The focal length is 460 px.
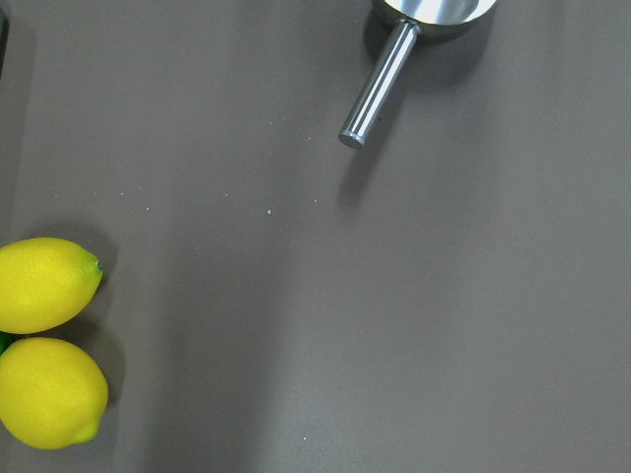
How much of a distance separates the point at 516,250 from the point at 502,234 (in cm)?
1.7

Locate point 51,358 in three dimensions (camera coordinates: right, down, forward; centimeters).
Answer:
(-18.4, 8.6, 31.6)

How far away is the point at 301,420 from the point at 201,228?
170 millimetres

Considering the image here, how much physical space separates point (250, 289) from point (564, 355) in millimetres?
246

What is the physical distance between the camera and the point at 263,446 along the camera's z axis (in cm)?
35.4

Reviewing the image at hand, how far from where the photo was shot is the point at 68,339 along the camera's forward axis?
0.364 m

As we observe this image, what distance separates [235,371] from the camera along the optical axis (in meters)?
0.357

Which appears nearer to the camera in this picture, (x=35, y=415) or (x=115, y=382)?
(x=35, y=415)

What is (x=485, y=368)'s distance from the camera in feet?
1.145

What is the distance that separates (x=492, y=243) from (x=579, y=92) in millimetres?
137

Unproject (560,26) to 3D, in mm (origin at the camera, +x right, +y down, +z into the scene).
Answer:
(192, -165, 358)

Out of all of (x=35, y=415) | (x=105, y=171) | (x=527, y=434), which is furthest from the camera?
(x=105, y=171)

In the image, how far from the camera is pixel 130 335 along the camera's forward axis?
36.3cm

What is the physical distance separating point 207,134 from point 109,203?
9.7 cm

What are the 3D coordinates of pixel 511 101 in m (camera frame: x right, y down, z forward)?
(0.152, -0.105, 0.357)

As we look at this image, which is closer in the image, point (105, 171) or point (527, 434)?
point (527, 434)

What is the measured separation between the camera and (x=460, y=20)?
1.044 feet

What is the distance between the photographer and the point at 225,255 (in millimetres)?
362

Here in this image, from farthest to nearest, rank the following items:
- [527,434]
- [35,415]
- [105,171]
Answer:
1. [105,171]
2. [527,434]
3. [35,415]

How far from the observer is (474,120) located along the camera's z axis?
358 mm

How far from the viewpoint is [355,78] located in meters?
0.364

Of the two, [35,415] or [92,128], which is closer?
[35,415]

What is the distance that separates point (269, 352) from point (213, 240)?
9.9 centimetres
